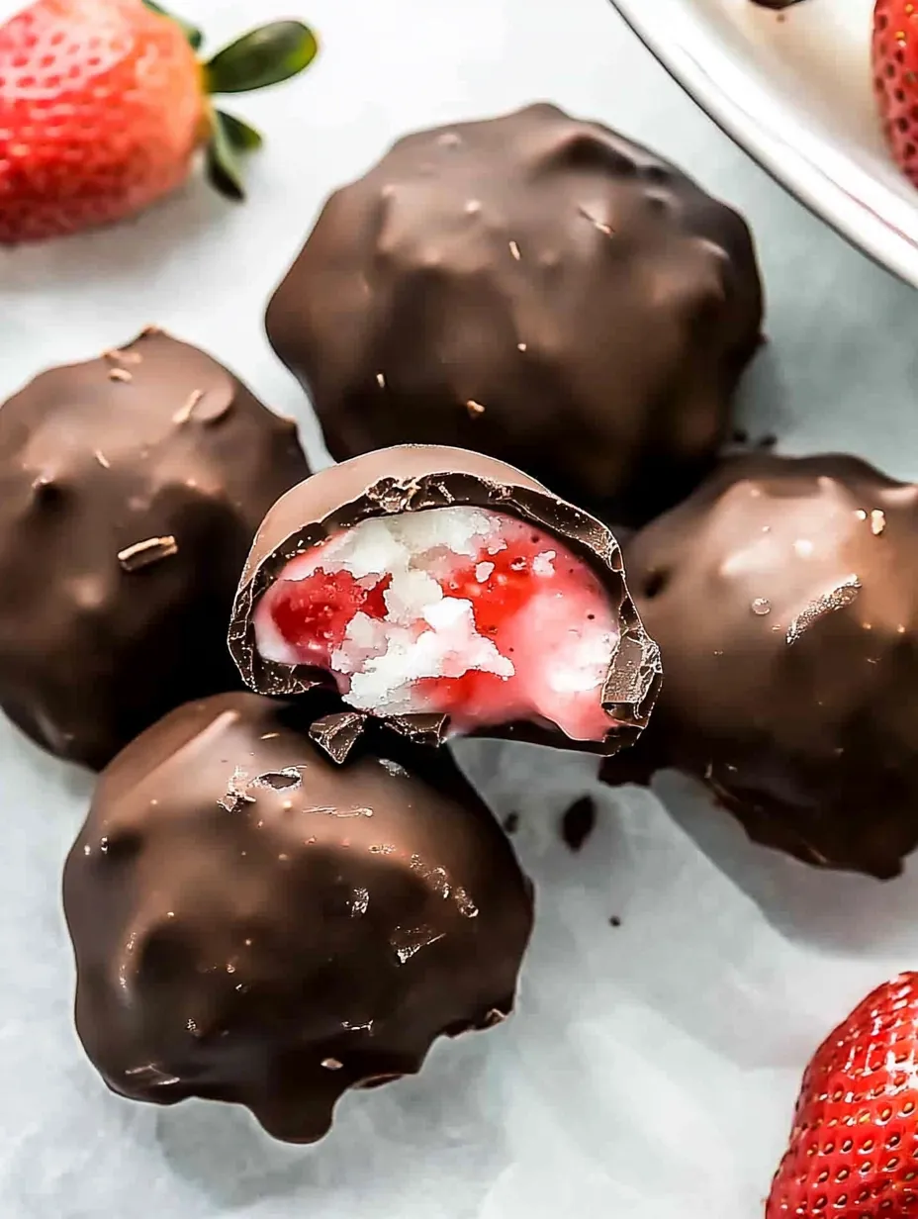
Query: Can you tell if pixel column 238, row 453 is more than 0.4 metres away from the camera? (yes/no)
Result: No.
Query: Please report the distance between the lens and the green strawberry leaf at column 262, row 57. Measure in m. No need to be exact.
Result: 0.22 metres.
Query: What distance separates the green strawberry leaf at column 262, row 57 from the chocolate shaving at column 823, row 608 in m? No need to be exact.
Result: 0.08 metres.
